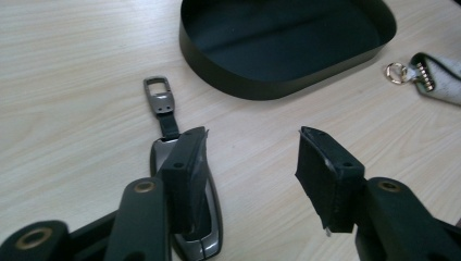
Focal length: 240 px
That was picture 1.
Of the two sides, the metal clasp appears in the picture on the left.
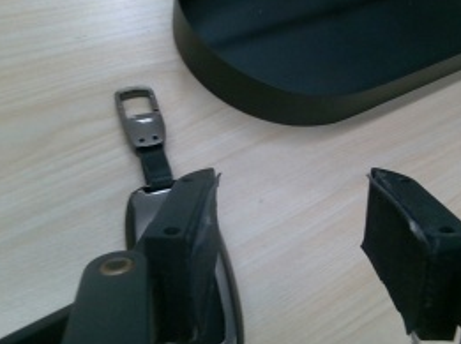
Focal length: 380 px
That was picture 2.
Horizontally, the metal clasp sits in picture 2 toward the left.
